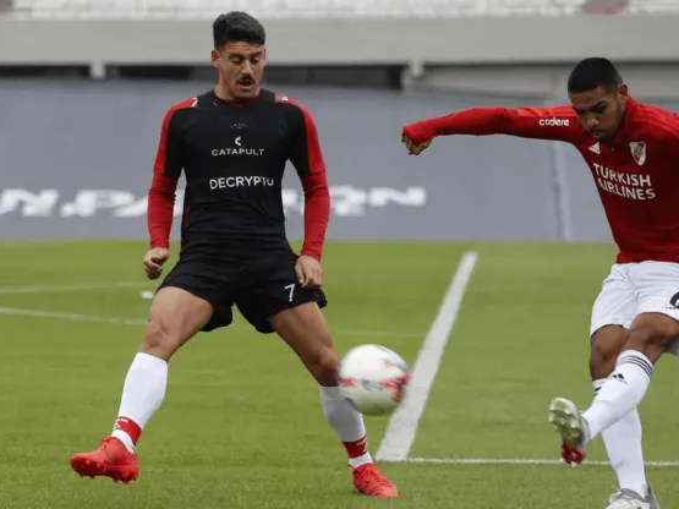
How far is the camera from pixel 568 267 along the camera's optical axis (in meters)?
49.0

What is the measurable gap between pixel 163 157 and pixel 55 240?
43.2m

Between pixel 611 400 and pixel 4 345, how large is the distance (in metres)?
16.9

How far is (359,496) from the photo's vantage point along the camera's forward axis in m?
17.4

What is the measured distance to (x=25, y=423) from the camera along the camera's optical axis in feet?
73.5

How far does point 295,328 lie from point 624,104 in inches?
79.0

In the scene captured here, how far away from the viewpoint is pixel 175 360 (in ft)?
96.5

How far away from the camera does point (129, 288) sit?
140 ft

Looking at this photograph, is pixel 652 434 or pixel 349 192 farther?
pixel 349 192

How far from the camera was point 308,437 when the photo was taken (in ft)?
70.3

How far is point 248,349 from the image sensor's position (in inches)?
1229

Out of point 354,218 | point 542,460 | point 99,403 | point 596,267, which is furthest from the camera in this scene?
point 354,218

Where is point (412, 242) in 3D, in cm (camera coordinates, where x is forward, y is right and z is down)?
(5930, 124, -20)

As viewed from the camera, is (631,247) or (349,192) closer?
(631,247)

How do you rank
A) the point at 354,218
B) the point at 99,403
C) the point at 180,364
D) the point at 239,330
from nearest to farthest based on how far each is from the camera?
the point at 99,403, the point at 180,364, the point at 239,330, the point at 354,218

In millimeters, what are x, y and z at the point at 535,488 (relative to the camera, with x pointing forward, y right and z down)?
(17836, 994, 1190)

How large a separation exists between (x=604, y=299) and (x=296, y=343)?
4.93ft

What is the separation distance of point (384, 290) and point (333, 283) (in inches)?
74.6

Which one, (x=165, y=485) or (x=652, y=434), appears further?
(x=652, y=434)

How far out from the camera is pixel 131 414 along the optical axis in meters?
16.1

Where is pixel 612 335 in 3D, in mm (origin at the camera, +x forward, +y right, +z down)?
(16474, 1280, 382)

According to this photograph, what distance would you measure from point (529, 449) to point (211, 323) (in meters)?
4.04

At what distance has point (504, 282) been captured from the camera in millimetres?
44640
